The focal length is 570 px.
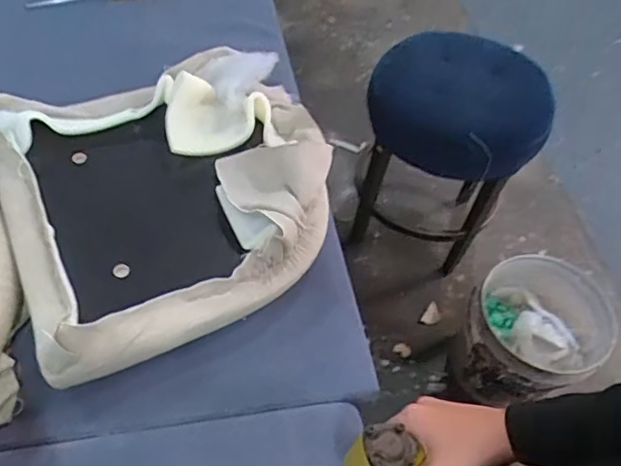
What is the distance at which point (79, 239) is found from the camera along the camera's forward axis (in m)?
0.780

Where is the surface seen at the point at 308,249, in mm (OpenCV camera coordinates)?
(-3, 24, 825)

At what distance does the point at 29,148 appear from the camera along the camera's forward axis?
0.851m

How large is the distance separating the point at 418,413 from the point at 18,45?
4.234 ft

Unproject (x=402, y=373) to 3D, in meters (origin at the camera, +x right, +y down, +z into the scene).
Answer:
(0.252, 0.386, 1.589)

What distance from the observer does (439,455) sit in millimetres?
547

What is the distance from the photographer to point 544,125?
1.703 meters

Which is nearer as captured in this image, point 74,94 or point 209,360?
point 209,360

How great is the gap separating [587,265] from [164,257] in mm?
1482

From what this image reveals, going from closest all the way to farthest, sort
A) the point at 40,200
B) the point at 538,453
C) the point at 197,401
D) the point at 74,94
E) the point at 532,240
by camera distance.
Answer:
the point at 538,453 < the point at 197,401 < the point at 40,200 < the point at 74,94 < the point at 532,240

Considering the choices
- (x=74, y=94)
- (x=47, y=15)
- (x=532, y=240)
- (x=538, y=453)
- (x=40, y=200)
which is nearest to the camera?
(x=538, y=453)

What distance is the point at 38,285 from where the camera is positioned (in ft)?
2.424

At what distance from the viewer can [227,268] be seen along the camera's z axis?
2.629 ft

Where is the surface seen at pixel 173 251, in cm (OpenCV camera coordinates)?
(-19.2, 2.6, 79.5)

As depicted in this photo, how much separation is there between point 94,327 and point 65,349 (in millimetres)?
41

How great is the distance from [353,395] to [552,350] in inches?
29.62

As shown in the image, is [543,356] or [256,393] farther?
[543,356]

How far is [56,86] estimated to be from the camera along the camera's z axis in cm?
145.5

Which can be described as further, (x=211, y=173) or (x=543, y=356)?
(x=543, y=356)

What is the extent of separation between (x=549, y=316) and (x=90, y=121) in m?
1.128

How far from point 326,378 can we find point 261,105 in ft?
1.451

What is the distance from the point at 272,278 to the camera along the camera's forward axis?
78.6cm

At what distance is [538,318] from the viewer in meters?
1.412
